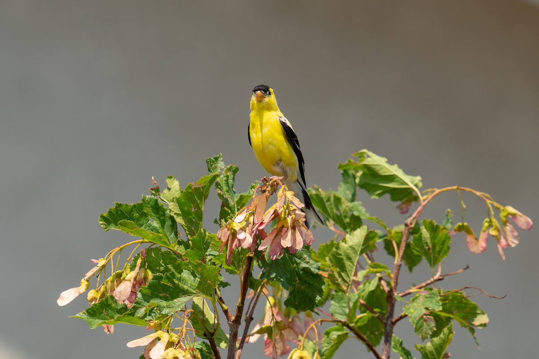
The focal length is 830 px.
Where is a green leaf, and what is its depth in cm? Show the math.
Position in the image: (382, 177)
Opposite edges: (340, 164), (416, 192)
Size in the image = √((416 - 340)² + (192 - 164)²) = 81 px
Physical size ≈ 6.7 cm
Depth = focal length · physical size / size in the image = 830 · 6.7 / 81 = 68.7 cm
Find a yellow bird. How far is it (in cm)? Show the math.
Position in the image: (278, 147)
Opposite edges: (253, 89), (312, 223)
Size in the image = √((312 - 253)² + (223 - 89)²) = 146 px
Physical size ≈ 11.5 cm
Depth = focal length · physical size / size in the image = 830 · 11.5 / 146 = 65.4 cm
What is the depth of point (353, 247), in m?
0.597
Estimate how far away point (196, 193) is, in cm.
49.7
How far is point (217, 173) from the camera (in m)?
0.498
